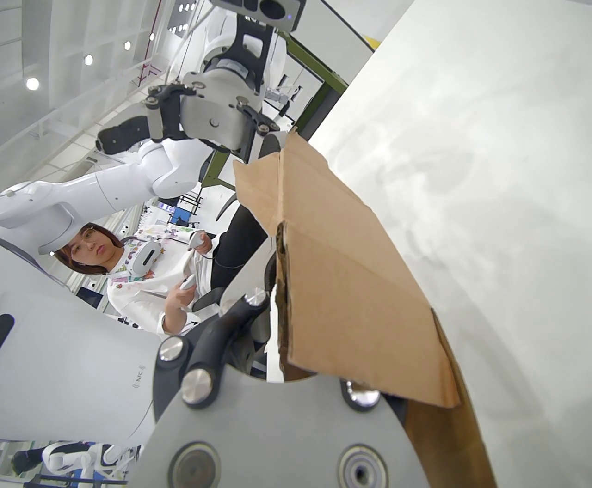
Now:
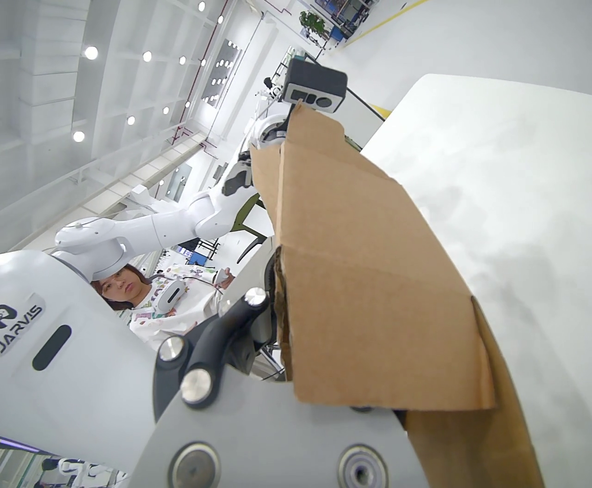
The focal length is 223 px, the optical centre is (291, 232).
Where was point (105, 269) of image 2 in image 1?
[53, 241]
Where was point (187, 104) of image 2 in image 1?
[151, 37]
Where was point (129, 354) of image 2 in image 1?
[90, 334]
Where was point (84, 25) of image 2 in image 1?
out of view
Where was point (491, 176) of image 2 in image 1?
[508, 126]
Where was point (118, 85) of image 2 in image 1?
[69, 19]
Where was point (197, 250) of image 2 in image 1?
[179, 205]
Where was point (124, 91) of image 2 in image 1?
[77, 25]
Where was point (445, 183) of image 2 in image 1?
[446, 133]
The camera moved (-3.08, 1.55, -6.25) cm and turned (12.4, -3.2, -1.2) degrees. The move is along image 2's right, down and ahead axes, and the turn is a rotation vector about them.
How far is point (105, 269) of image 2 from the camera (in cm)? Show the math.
In image 1: (53, 241)
Lens distortion: too large to triangulate
Depth ~ 49.7 cm
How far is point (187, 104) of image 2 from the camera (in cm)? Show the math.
In image 1: (151, 37)
Lens distortion: too large to triangulate
Depth ~ 637.1 cm
